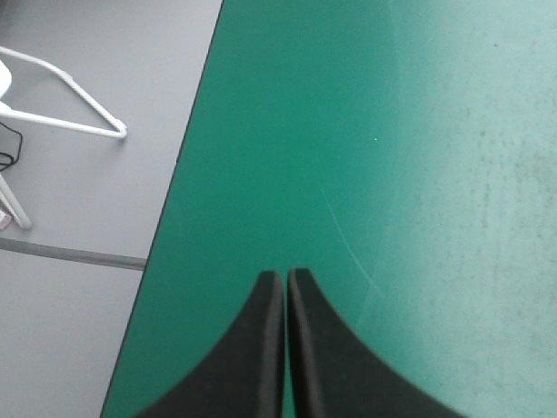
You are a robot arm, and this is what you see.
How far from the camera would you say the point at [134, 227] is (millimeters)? 681
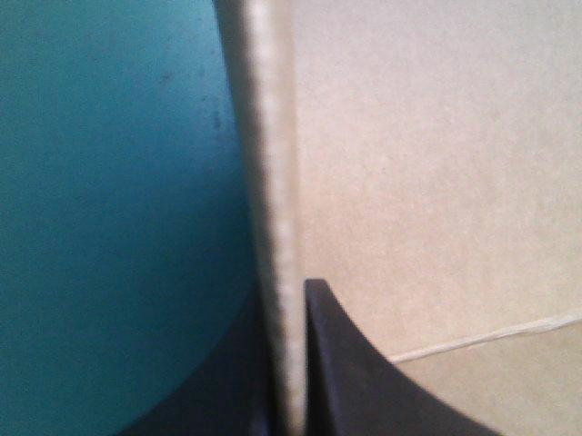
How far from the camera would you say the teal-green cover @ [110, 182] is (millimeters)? 225
